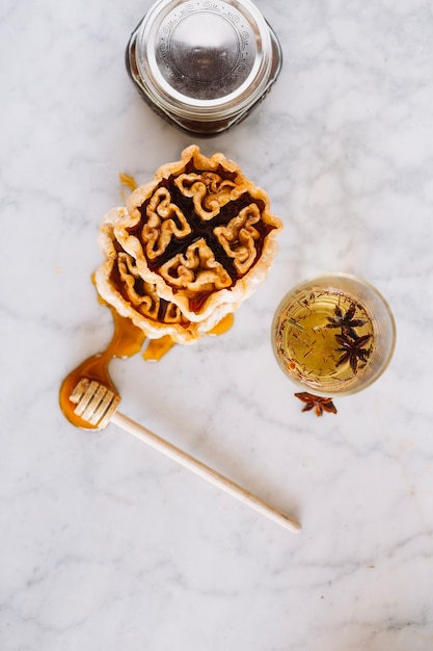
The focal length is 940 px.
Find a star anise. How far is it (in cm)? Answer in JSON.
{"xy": [316, 404], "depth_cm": 58.6}
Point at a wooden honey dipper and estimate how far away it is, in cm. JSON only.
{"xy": [106, 413], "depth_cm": 56.5}
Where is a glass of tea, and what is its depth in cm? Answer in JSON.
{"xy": [333, 334], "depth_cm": 55.9}
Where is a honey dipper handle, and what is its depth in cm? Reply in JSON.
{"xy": [203, 470], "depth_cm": 57.0}
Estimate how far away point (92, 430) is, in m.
0.58
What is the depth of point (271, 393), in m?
0.59
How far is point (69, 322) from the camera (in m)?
0.58
